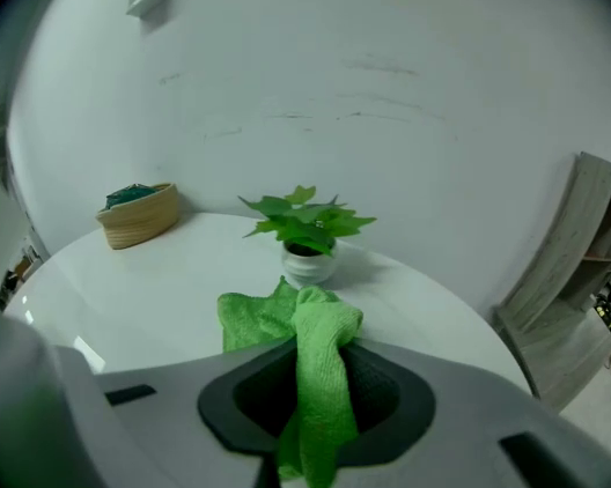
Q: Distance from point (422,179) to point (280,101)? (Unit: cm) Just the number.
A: 29.7
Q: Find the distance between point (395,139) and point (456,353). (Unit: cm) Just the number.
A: 32.1
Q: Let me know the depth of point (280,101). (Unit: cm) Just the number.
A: 25.2
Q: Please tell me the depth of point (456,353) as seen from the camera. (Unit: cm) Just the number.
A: 10.4
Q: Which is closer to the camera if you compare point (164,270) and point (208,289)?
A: point (208,289)
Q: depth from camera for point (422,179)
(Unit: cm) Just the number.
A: 28.4
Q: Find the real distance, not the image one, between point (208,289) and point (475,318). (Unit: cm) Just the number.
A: 30.0
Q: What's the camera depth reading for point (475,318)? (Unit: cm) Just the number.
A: 12.7
